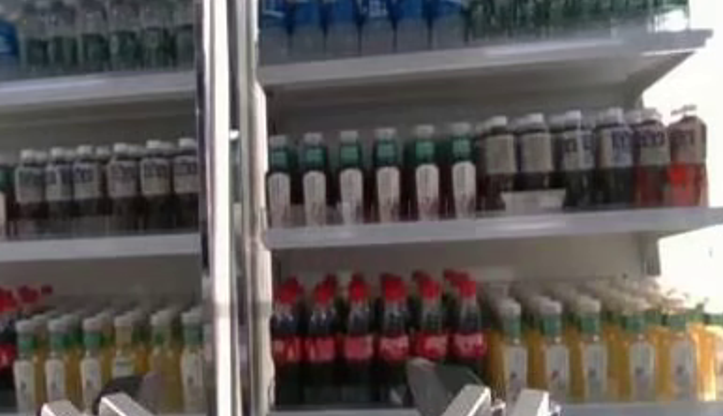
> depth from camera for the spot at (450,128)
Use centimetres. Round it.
approximately 130 cm
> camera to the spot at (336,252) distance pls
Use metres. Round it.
approximately 1.57 m
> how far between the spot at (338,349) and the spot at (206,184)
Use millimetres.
approximately 420 mm
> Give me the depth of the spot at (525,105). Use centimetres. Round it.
approximately 159 cm
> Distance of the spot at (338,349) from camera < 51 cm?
nope
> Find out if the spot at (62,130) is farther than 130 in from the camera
nope
